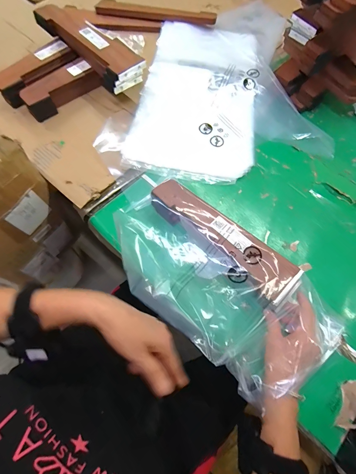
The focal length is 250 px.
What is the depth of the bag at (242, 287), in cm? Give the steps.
Endpoints: (116, 211), (303, 385)
Physical span ≈ 44.9 cm
Span in the image = √((303 - 116)² + (385 - 211)²) = 255 px
Distance = focal length × physical span / span in the image = 250 × 44.9 / 255 = 44.0 cm
